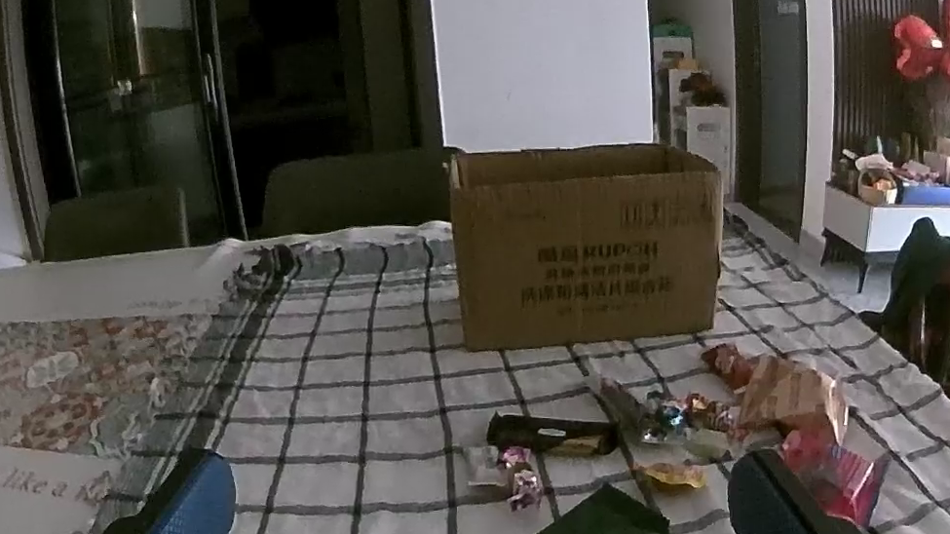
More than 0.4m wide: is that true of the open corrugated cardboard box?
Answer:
no
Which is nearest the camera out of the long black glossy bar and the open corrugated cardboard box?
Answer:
the long black glossy bar
